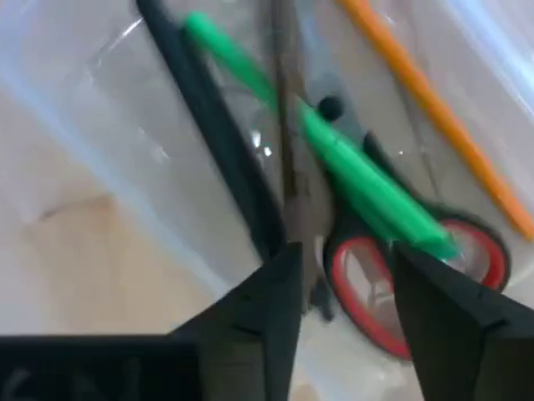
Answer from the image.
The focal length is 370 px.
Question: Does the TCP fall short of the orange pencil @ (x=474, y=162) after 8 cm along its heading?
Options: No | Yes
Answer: No

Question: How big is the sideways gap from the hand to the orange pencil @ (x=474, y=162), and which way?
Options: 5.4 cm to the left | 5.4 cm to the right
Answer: 5.4 cm to the right

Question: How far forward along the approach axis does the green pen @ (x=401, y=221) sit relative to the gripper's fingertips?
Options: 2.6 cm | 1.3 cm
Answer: 2.6 cm

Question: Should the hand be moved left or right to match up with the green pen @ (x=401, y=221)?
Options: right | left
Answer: right

